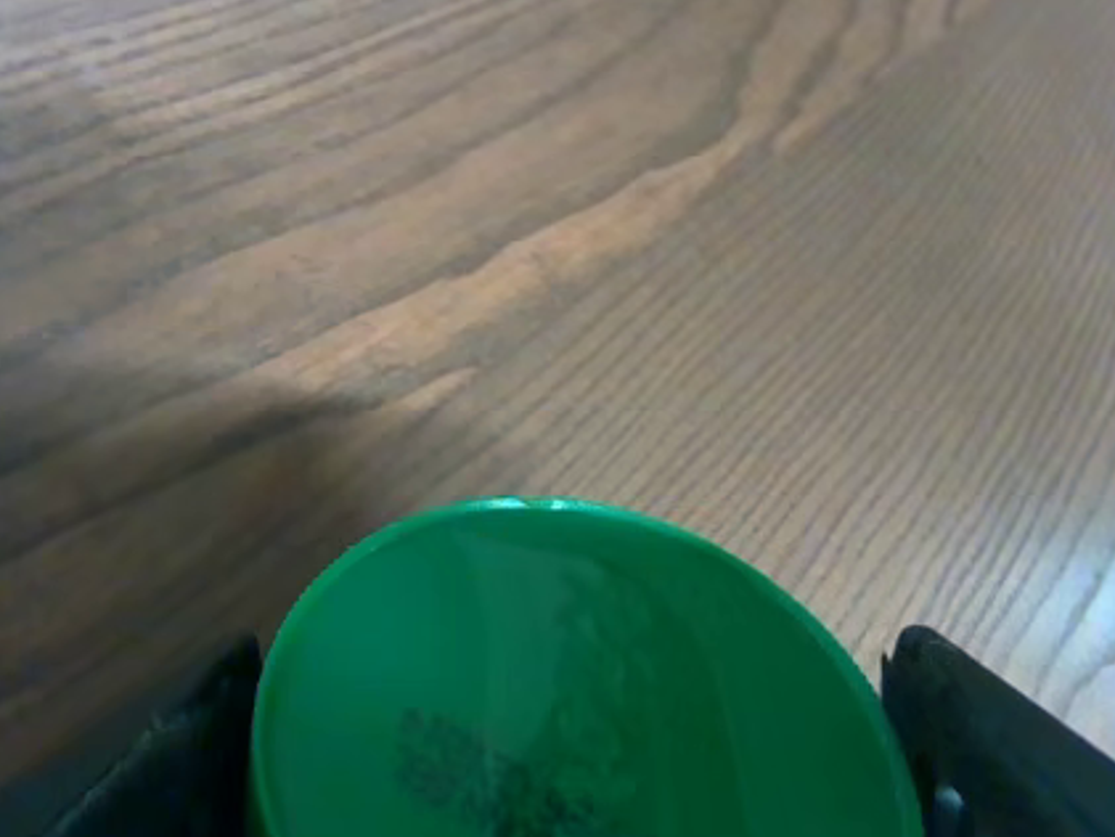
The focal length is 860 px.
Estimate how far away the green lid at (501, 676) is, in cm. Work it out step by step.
Real size: about 6.3 cm
Edge pixels: (263, 676), (862, 676)
Apparent size = 862 - 263 = 599 px
Depth = focal length * real size / apparent size = 860 * 6.3 / 599 = 9.0 cm
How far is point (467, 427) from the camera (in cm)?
18.9
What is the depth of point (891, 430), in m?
0.245
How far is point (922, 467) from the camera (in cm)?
24.4
